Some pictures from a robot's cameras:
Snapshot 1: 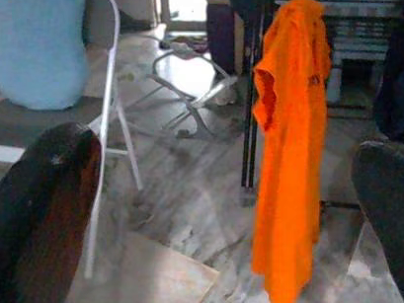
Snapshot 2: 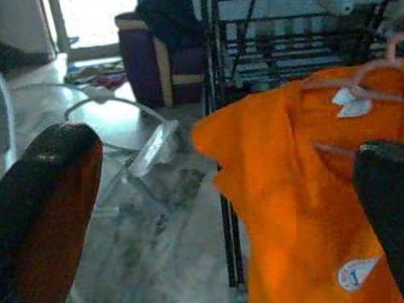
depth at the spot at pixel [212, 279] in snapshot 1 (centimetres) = 110.2
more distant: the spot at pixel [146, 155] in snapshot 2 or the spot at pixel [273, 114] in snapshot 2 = spot at pixel [146, 155] in snapshot 2
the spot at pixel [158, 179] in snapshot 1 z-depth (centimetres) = 146.5
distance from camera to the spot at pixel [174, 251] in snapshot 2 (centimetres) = 115.7
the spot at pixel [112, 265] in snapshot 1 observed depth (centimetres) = 113.9
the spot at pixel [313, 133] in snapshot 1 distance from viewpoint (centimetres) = 75.9
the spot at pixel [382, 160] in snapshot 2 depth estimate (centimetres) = 8.9
